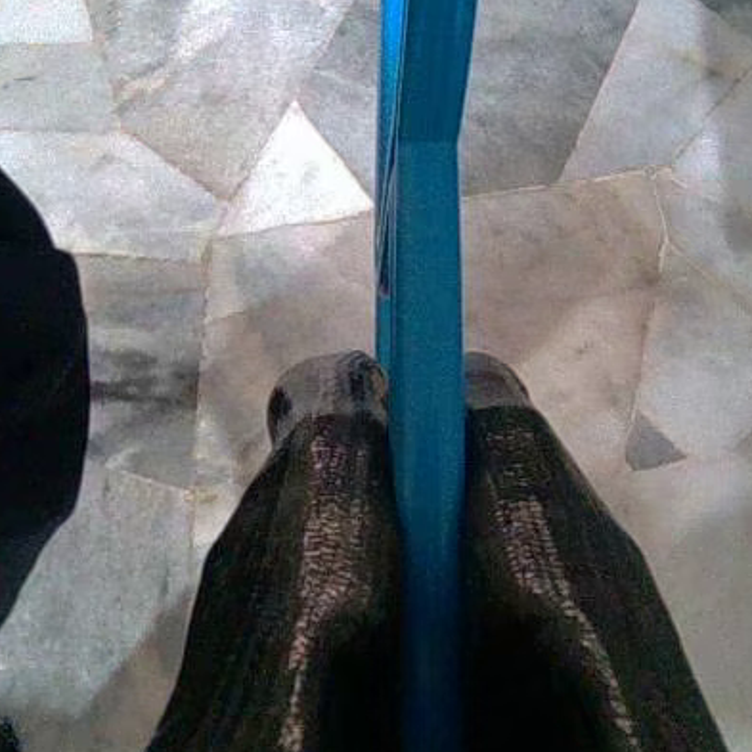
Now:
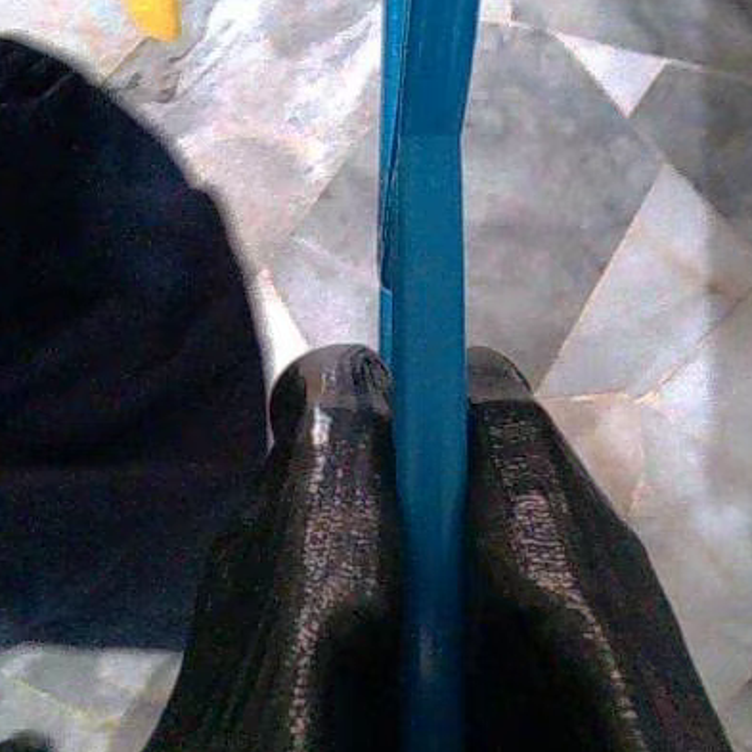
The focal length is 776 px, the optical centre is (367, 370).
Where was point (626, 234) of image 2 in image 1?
[625, 35]
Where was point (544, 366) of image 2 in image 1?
[563, 156]
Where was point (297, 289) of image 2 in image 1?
[326, 114]
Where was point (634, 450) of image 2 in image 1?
[655, 217]
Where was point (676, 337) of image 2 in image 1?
[682, 118]
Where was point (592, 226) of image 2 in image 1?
[592, 31]
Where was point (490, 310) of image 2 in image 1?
[507, 114]
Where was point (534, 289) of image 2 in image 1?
[546, 90]
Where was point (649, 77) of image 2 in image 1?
out of view
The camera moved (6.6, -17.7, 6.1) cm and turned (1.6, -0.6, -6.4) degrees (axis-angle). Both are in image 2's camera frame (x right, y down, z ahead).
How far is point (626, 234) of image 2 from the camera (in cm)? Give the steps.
Match in image 1: (625, 35)
Lens distortion: small
With the camera's turn undone = (625, 35) rotated by (-1.6, 0.6, 6.4) degrees = (665, 90)
Shift in y = 90 - 234 = -144 px
Pixels from centre = 90 - 370 = -280 px
Depth = (focal length × move down - pixels from centre × move ahead) / shift = (776 × (-17.7) - (-280) × 6.1) / (-144) = (-13735.2 - (-1708)) / (-144) = -12027.2 / (-144) = 83.5 cm
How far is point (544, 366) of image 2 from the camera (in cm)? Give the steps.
Match in image 1: (563, 156)
Lens distortion: small
With the camera's turn undone = (563, 156) rotated by (-1.6, 0.6, 6.4) degrees = (592, 202)
Shift in y = 202 - 366 = -164 px
Pixels from centre = 202 - 370 = -168 px
Depth = (focal length × move down - pixels from centre × move ahead) / shift = (776 × (-17.7) - (-168) × 6.1) / (-164) = (-13735.2 - (-1024.8)) / (-164) = -12710.4 / (-164) = 77.5 cm
